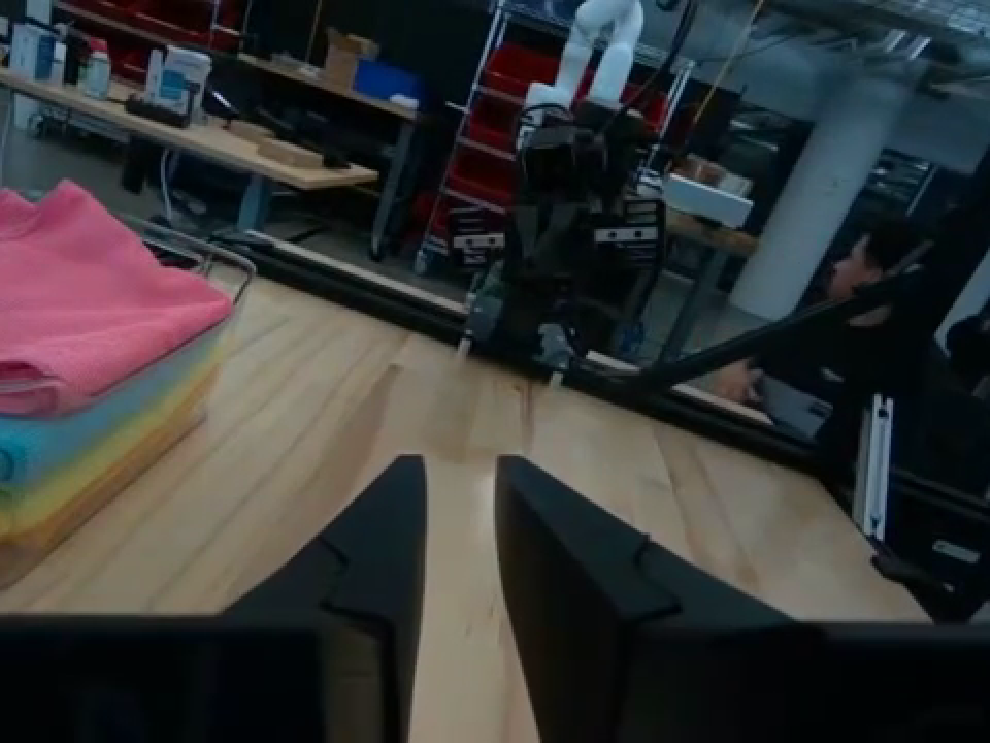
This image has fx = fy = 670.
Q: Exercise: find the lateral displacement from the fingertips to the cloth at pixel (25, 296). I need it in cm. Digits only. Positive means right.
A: -19.2
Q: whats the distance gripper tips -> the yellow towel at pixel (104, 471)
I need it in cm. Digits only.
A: 27.7
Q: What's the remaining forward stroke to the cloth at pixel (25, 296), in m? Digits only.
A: 0.210
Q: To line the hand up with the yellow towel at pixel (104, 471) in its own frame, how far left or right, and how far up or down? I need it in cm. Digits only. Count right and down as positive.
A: [-16.3, 10.1]
